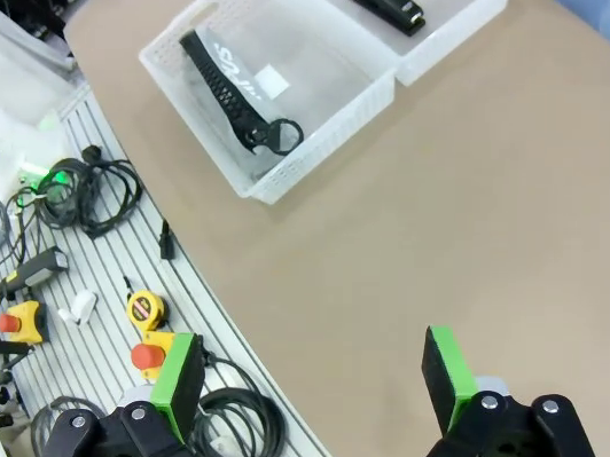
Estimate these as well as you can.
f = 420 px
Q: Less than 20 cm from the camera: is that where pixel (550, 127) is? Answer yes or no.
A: No
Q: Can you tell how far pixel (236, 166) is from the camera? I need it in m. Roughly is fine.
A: 0.46
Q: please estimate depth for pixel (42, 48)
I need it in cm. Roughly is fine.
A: 182
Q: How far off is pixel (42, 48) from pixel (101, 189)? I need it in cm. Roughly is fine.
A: 176
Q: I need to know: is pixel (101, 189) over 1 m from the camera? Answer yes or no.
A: No
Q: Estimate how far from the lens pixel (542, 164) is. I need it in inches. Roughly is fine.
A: 16
